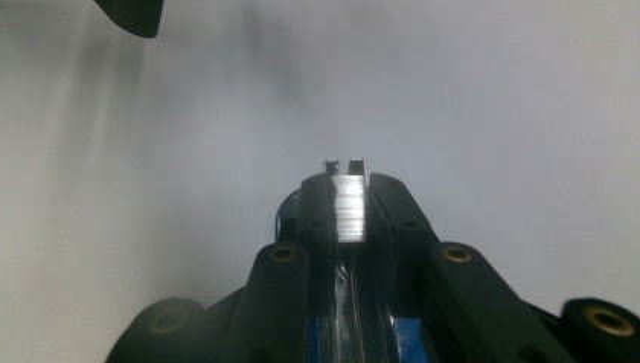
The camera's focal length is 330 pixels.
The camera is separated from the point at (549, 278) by 13.3 centimetres.
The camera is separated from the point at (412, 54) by 20.5 centimetres.
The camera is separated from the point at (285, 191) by 15.8 centimetres.
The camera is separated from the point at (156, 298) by 13.4 centimetres.
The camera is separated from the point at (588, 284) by 13.1 centimetres.
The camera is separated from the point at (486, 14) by 22.3 centimetres.
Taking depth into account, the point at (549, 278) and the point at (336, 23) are 18.9 centimetres apart.
